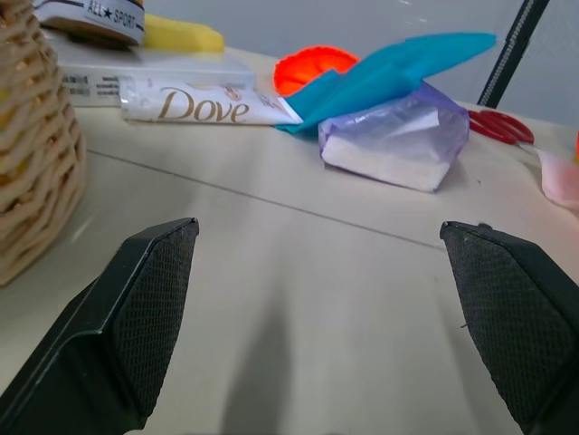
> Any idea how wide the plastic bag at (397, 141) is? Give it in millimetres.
63 millimetres
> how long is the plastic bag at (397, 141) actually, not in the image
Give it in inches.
3.5 inches
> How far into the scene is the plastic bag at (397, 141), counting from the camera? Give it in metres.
0.257 metres
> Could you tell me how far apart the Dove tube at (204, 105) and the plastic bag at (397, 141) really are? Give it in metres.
0.161 metres
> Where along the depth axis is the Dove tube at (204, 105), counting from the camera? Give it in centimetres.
30.0 centimetres
